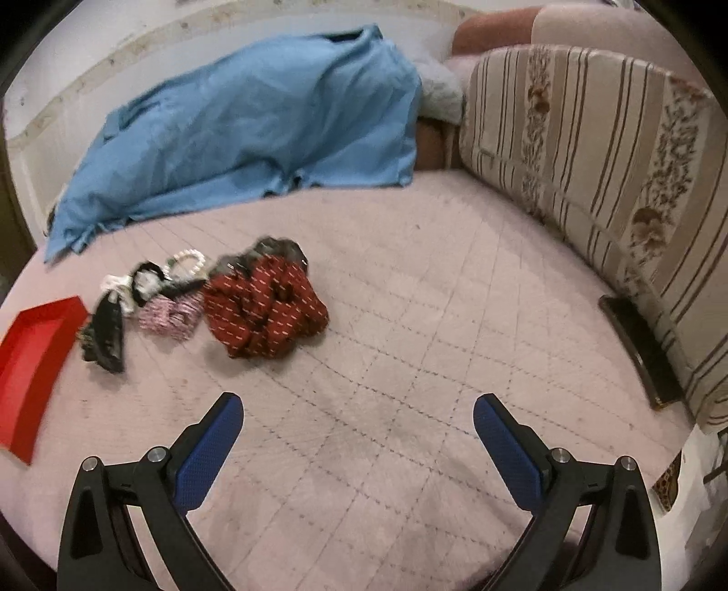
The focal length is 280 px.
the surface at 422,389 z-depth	19.0 cm
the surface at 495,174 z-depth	46.5 cm
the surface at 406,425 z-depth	17.0 cm
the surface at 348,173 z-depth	50.5 cm
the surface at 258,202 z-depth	44.4 cm
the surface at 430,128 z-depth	54.1 cm
